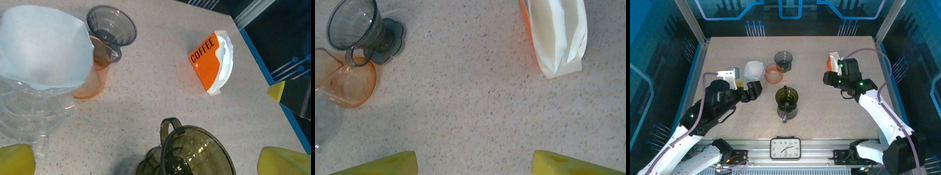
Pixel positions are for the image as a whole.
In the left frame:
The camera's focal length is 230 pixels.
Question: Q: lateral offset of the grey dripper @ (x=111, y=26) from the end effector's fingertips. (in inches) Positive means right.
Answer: -3

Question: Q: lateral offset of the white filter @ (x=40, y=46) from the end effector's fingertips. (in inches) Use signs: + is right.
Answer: -4

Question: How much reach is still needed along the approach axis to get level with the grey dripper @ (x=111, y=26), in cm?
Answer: 42

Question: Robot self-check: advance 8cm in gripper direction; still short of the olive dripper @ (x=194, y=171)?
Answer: Yes

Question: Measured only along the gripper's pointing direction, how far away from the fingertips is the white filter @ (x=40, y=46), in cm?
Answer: 16

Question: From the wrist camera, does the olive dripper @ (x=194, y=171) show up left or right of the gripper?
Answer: right

